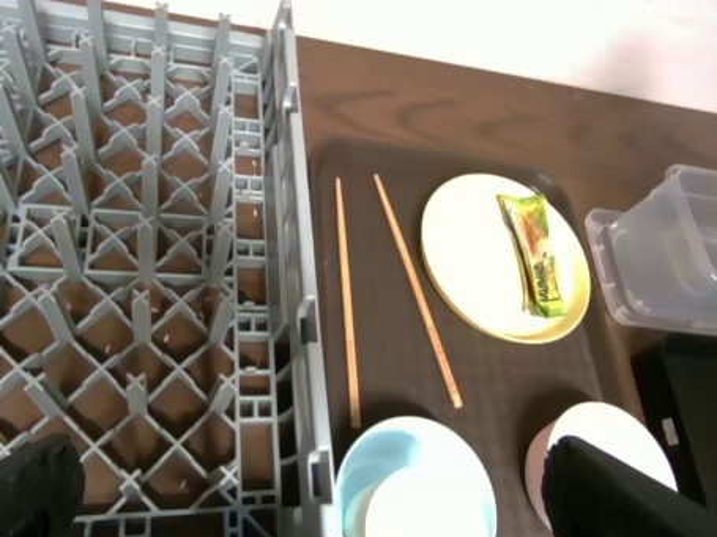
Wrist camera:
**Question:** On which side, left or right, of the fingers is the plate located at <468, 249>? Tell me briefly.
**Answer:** Looks like right.

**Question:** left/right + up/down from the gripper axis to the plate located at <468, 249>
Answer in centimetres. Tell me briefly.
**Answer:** Shift 16.1 centimetres to the right and 12.0 centimetres down.

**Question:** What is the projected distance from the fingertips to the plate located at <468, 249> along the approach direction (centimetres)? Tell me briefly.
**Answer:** The plate located at <468, 249>: 40.1 centimetres.

